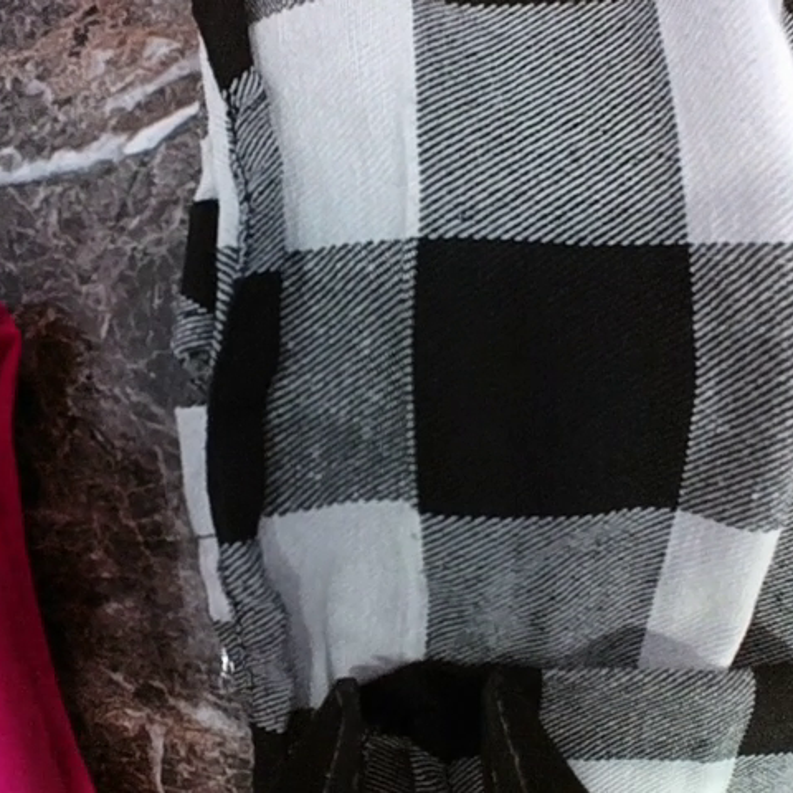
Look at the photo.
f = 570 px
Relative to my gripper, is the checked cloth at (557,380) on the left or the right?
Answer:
Right, as far as I can tell.
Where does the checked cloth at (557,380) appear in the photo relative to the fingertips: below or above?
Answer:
In the photo, the checked cloth at (557,380) is above the fingertips.
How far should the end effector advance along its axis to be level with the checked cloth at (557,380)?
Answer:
Roughly 1.1 cm ahead of the tips.
